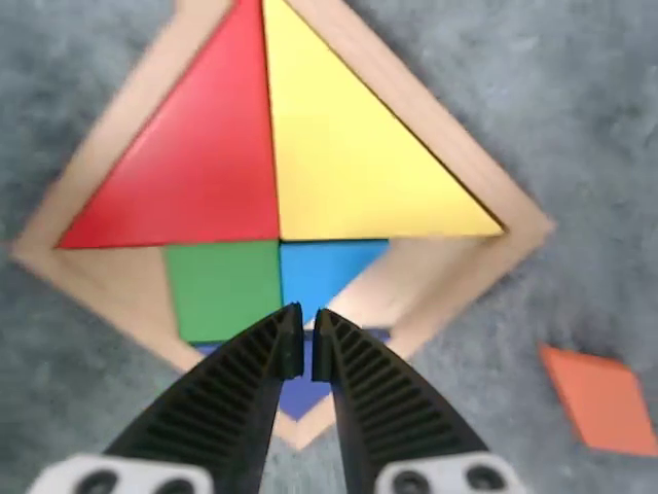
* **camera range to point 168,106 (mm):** 133
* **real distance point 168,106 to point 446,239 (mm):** 94
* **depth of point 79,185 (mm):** 142
